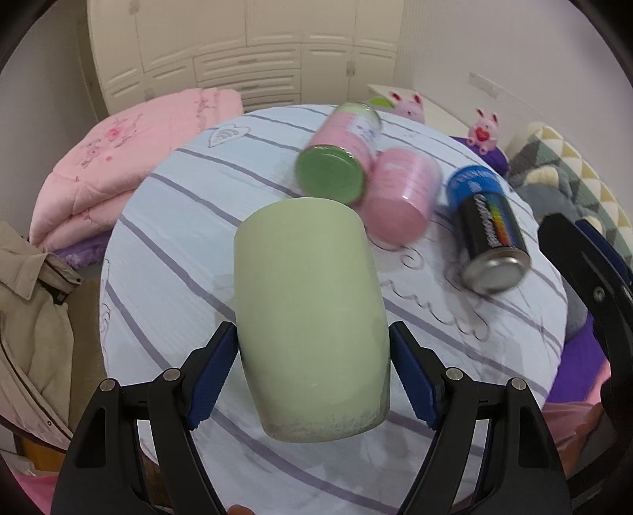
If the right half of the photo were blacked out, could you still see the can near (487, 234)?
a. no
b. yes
a
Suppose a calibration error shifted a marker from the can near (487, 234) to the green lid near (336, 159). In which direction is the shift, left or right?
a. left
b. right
a
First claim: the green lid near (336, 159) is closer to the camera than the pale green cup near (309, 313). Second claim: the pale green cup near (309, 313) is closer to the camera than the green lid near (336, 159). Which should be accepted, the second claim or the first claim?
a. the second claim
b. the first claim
a
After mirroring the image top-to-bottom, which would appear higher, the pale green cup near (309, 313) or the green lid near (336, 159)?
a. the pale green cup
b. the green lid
a
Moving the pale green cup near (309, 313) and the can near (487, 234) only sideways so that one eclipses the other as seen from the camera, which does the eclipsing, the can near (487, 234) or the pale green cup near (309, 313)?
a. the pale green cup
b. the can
a
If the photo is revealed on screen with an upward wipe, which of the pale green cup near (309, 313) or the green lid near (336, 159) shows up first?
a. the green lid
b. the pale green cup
b
